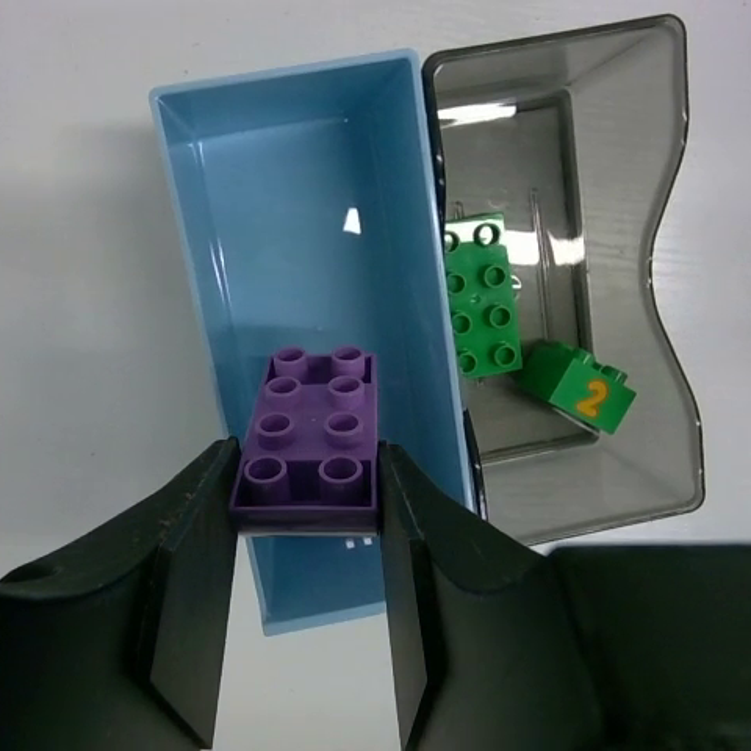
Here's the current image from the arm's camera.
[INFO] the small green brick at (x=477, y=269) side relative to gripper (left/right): right
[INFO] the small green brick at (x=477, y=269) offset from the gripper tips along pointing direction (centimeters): 10
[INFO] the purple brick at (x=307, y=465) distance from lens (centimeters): 13
